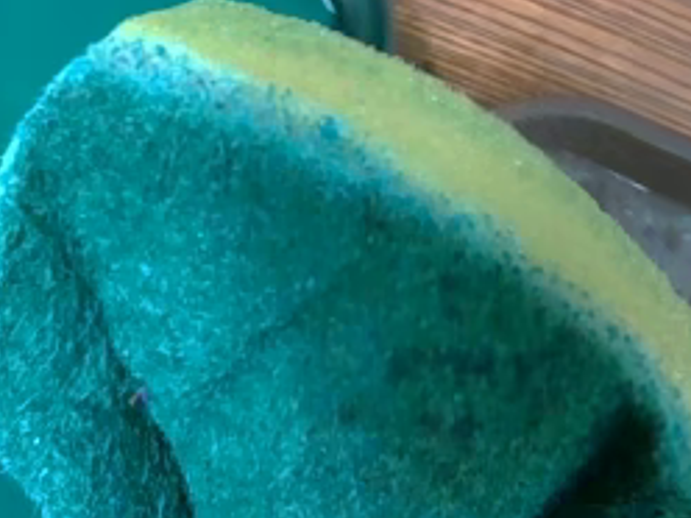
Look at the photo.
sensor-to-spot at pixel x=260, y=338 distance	7.0 cm.
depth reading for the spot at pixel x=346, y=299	6.8 cm.
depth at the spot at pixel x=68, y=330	7.6 cm.
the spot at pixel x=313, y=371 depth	7.0 cm.
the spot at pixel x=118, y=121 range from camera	7.1 cm.
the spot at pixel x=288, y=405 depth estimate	7.1 cm.
